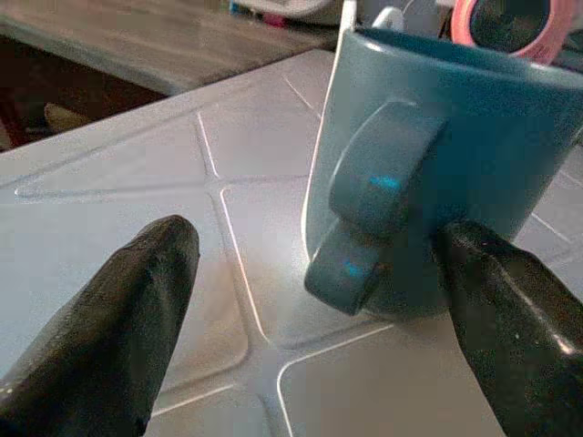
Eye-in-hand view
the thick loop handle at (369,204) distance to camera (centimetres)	8.1
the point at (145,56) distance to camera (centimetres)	38.8
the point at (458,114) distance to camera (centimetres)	8.4
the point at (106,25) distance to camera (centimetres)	46.2
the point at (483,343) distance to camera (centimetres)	7.6
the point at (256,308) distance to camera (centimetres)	12.3
